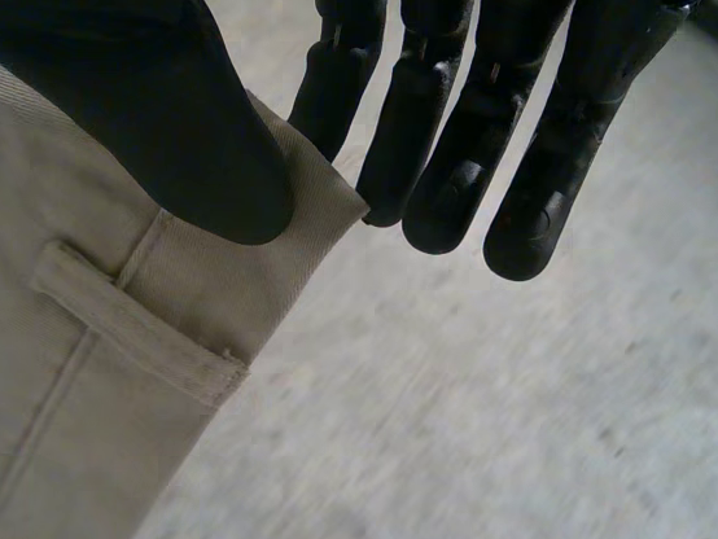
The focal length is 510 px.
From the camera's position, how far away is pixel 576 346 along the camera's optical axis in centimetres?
65.4

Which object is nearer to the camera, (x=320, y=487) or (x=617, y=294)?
(x=320, y=487)

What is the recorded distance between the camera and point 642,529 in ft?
1.83

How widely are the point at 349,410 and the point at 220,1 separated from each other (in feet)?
2.26

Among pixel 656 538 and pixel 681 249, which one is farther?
pixel 681 249

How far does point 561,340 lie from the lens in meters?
0.66

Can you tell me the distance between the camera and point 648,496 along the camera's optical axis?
0.58 meters

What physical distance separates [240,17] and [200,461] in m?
0.68

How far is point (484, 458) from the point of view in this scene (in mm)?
561

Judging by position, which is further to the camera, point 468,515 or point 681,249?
point 681,249

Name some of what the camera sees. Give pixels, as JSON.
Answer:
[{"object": "shorts", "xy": [69, 388]}]

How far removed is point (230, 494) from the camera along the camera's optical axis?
1.624 ft

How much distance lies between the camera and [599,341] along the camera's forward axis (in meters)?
0.67

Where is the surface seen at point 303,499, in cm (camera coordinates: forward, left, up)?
(50.7, 5.5, -22.8)

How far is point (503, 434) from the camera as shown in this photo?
57.8 cm

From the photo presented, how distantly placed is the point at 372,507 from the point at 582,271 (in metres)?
0.43

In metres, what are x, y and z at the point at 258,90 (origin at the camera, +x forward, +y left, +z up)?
(0.754, 0.149, 0.266)

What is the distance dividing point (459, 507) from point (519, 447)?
0.10 metres
